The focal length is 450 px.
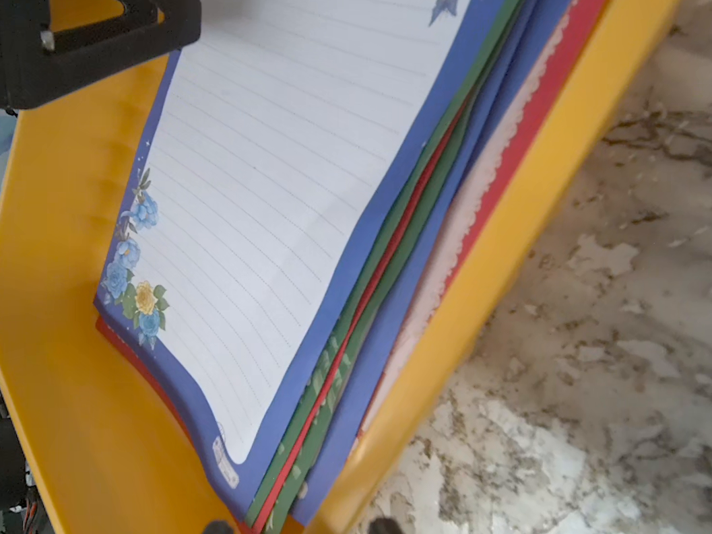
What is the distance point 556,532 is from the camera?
0.142 m

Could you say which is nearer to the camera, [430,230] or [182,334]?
[430,230]

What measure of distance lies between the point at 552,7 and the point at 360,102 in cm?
5.9

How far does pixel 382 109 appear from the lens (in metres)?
0.158

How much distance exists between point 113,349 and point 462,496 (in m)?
0.193

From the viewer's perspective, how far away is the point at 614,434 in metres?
0.138

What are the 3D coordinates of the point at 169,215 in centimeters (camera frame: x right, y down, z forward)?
(-9.6, -2.4, 22.0)

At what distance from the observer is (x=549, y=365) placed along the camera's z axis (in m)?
0.148

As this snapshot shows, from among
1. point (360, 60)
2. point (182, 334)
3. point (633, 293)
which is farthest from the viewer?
point (182, 334)

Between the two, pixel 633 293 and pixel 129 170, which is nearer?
pixel 633 293

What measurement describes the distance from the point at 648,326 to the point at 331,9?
5.57 inches

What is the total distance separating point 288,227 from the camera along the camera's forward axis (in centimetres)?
17.5

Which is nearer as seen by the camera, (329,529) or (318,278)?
(329,529)

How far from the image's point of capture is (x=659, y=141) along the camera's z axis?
0.459ft

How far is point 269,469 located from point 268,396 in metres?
0.027

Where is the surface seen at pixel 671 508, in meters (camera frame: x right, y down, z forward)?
(0.081, 0.060, 0.130)

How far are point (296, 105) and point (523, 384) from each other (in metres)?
0.122

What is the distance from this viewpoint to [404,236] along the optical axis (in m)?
0.154

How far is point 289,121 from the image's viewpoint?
178mm

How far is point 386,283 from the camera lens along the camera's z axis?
155 millimetres

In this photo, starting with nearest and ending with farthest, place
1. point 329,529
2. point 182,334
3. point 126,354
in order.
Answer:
1. point 329,529
2. point 182,334
3. point 126,354

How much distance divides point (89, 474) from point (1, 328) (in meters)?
0.103

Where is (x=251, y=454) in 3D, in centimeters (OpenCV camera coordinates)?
(-4.3, 7.1, 17.7)
